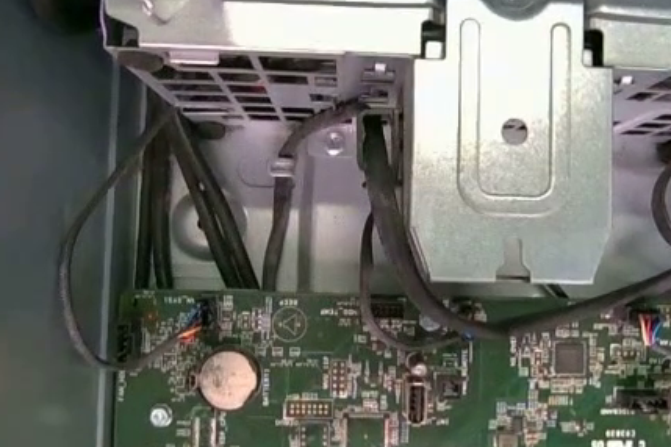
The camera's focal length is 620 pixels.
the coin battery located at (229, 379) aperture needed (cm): 2.1
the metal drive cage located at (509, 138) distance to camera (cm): 14.9
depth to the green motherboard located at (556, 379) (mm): 227
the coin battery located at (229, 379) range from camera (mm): 214
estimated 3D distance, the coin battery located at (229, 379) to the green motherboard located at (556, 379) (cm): 11.7
